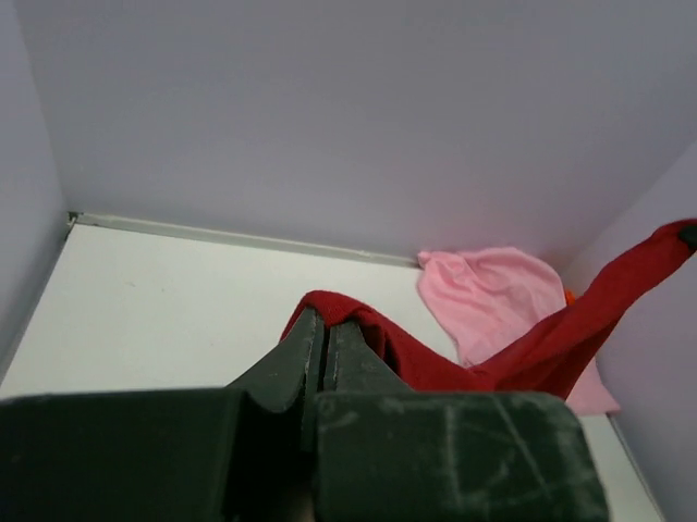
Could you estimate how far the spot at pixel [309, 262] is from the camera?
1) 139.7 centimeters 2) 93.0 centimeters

2) 93.0 centimeters

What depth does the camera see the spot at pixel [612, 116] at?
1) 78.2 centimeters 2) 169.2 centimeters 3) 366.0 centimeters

1) 78.2 centimeters

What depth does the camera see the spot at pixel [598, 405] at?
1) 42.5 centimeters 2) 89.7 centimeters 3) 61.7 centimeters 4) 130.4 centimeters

2) 89.7 centimeters

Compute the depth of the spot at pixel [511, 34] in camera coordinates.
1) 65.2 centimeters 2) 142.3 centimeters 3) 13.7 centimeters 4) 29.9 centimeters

1) 65.2 centimeters

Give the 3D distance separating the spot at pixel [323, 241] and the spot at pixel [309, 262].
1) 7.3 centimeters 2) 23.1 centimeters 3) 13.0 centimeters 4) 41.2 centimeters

1) 7.3 centimeters

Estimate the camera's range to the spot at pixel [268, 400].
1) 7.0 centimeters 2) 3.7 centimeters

1) 7.0 centimeters

